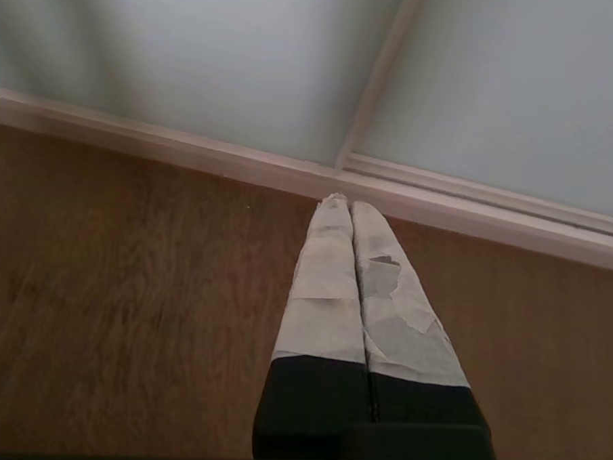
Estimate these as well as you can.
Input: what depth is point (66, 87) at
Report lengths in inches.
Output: 26.9 in
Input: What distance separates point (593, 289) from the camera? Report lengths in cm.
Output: 89.7 cm
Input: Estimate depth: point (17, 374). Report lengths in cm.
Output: 63.6 cm
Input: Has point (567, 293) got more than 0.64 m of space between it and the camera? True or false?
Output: true
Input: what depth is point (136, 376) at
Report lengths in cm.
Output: 66.8 cm
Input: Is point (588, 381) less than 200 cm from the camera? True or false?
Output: true
